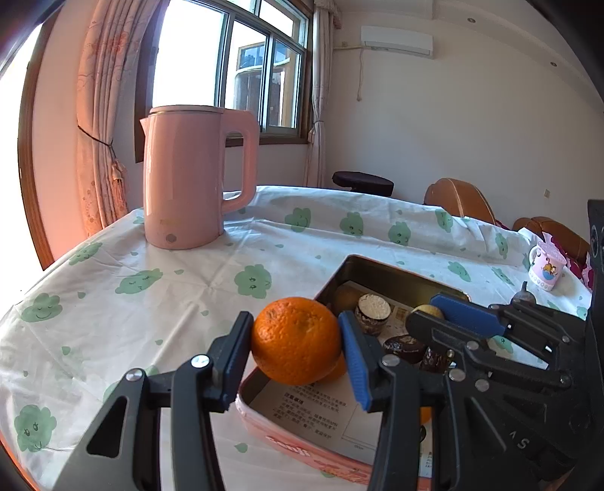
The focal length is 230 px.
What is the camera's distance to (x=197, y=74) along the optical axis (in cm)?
92.2

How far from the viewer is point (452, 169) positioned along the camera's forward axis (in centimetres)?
190.2

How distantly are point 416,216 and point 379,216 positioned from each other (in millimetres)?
83

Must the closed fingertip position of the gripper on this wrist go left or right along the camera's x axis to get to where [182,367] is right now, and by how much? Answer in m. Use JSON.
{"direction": "left", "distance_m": 0.041}

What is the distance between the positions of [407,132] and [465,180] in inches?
32.24

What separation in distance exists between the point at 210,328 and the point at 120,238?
245 mm

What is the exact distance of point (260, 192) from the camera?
43.3 cm

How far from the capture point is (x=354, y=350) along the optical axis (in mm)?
87

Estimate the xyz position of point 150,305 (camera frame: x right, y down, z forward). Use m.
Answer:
(-0.158, 0.051, 0.212)

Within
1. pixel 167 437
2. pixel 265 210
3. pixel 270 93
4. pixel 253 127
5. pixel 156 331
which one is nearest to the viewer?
pixel 167 437

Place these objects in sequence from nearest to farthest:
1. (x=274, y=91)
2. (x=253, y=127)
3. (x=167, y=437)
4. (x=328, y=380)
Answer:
(x=167, y=437)
(x=328, y=380)
(x=253, y=127)
(x=274, y=91)

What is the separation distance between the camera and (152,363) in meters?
0.153

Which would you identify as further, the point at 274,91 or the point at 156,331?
the point at 274,91

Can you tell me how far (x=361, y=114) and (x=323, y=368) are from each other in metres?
2.649

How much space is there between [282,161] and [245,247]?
175.2 cm

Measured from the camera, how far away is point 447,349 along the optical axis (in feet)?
0.313

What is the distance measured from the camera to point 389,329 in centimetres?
21.6

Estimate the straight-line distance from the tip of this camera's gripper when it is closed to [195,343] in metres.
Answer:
0.109

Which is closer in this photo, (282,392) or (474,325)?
(474,325)

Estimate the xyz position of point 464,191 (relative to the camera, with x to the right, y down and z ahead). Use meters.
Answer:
(1.099, -0.439, 1.163)

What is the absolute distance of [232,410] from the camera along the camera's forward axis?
13.4 centimetres

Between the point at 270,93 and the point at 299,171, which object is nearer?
the point at 270,93

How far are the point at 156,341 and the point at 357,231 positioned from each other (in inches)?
13.88

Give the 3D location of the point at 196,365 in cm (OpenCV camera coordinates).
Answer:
(-3.6, 3.9, 7.2)

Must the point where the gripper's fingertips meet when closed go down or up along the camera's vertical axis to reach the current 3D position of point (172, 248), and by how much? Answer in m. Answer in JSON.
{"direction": "up", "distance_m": 0.050}

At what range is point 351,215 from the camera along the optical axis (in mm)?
406

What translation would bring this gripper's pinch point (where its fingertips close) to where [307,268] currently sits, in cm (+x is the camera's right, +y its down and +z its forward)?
(1.7, -2.2, 17.4)
